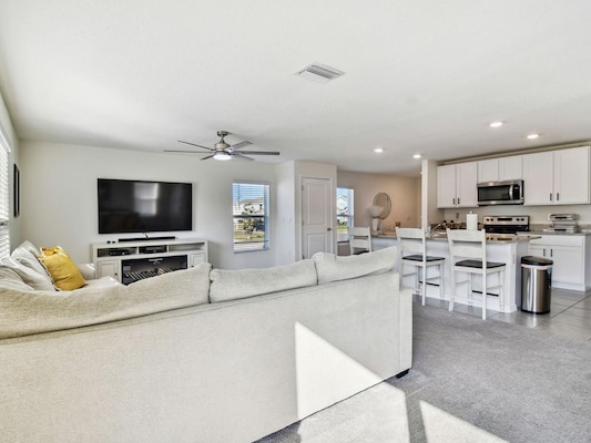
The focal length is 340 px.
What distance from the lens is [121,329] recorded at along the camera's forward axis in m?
1.28

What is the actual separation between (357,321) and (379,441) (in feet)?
2.03

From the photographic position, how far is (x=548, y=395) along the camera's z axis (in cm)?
217

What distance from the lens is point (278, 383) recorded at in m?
1.71

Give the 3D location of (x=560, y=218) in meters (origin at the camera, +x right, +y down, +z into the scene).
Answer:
(4.13, -0.04, 5.53)

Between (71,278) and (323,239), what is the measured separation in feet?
15.5

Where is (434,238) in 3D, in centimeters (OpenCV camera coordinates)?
(182, 23, 457)

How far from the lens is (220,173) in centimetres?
607

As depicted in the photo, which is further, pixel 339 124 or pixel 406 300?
pixel 339 124

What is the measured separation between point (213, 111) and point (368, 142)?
247cm

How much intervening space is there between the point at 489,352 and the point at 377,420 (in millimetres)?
1474

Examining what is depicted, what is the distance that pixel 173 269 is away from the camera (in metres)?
5.31

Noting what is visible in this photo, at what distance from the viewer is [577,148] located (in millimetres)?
5233

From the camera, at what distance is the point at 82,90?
2.72 meters

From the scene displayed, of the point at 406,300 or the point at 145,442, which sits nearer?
the point at 145,442

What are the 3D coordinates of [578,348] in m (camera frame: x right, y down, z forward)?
(2.33, 1.05, 2.92)

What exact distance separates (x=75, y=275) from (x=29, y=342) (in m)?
2.16

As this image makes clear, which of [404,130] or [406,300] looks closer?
[406,300]

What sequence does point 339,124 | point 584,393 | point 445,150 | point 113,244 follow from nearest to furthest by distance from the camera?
point 584,393 < point 339,124 < point 113,244 < point 445,150

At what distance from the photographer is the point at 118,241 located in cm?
498

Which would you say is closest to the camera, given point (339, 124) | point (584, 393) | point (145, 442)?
point (145, 442)

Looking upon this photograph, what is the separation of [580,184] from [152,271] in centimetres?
649

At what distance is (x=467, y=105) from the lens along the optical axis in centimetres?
339
